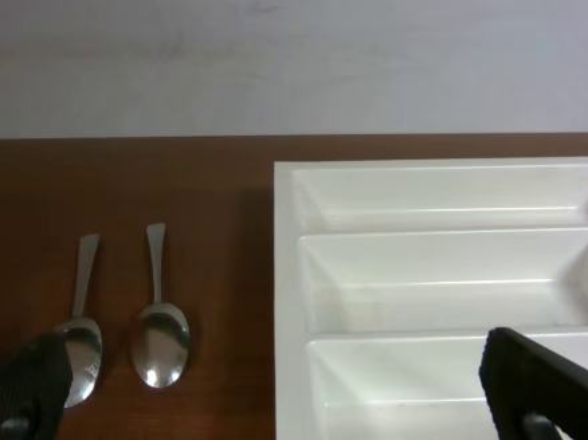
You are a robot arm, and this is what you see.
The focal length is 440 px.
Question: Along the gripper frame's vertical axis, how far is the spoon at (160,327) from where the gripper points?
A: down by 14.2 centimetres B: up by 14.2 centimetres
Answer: A: down by 14.2 centimetres

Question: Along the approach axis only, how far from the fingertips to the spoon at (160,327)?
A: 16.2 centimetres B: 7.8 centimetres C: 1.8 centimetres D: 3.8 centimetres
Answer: A: 16.2 centimetres

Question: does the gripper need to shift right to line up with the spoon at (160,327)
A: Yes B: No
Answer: B: No

